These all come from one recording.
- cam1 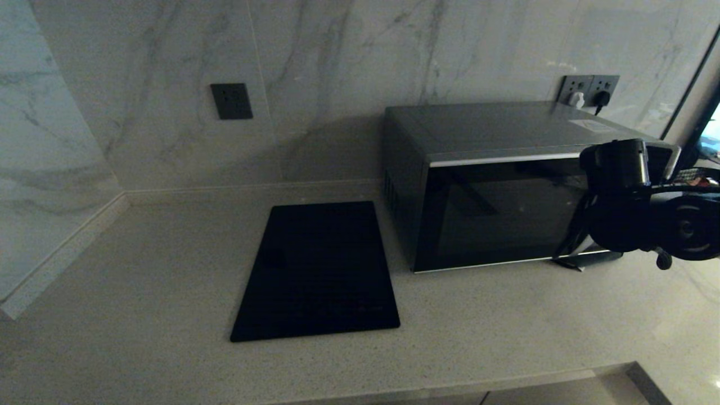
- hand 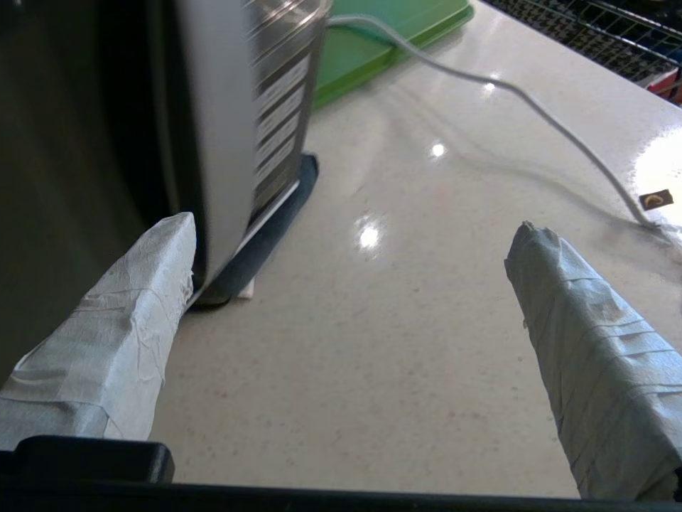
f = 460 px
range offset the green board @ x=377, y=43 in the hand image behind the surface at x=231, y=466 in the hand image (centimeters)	24.5
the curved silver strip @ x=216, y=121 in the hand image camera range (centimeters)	16.4
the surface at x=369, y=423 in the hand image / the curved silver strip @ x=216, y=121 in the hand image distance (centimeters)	23.1
